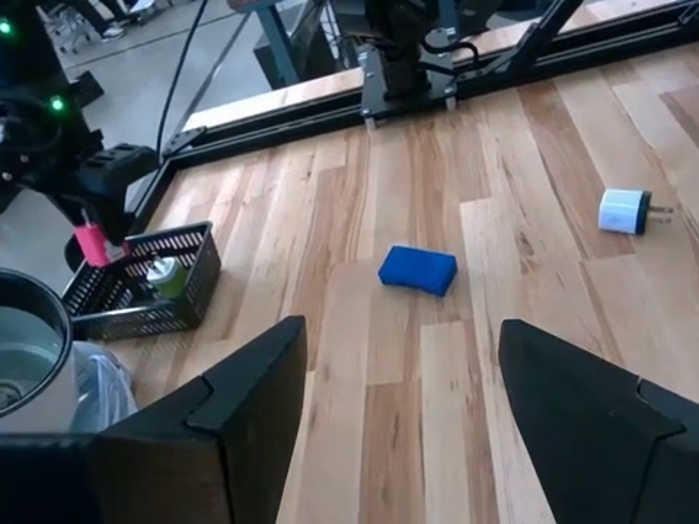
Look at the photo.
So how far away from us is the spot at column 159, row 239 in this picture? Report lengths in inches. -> 20.1 inches
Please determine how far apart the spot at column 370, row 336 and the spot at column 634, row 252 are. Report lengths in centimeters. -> 22.2 centimeters
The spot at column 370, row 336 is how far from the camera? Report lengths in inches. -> 15.5 inches
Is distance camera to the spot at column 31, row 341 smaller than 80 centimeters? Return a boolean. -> True
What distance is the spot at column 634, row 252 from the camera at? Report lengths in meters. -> 0.366 meters
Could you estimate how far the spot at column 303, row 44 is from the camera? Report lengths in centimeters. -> 182.6 centimeters
